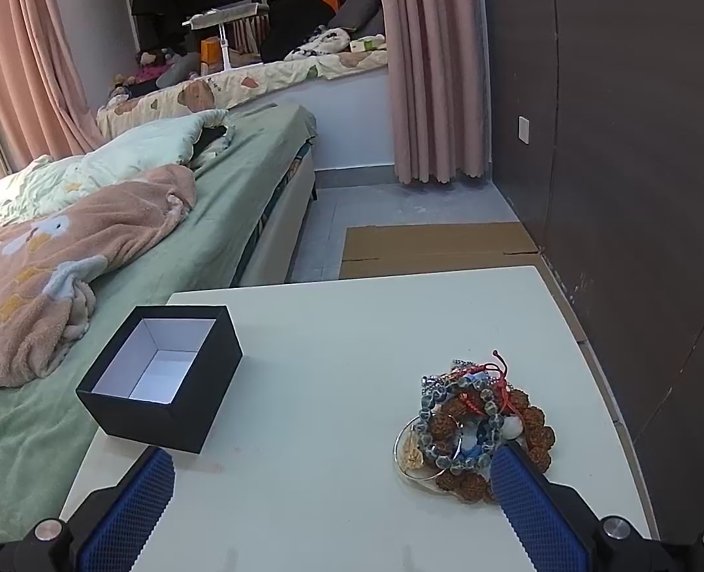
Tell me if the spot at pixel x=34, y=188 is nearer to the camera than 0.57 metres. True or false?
False.
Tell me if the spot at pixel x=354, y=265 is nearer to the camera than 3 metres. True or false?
True.
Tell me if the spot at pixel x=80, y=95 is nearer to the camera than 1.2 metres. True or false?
False.
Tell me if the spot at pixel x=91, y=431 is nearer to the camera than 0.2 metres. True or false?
False.
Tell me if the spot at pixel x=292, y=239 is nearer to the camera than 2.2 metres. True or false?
True.
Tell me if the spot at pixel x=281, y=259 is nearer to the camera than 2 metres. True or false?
True.
